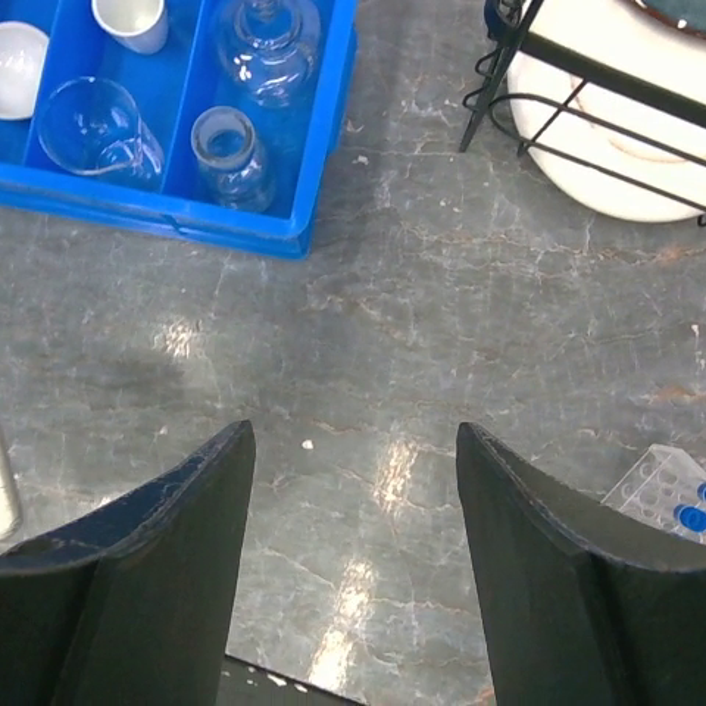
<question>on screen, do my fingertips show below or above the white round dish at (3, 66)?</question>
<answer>below</answer>
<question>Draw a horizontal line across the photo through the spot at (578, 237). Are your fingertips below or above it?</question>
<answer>below</answer>
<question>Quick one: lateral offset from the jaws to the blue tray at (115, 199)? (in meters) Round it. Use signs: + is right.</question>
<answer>-0.13</answer>
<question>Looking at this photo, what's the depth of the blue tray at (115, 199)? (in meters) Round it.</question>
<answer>0.31</answer>
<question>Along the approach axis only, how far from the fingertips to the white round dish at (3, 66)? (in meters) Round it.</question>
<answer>0.31</answer>
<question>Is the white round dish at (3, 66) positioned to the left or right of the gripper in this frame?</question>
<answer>left</answer>
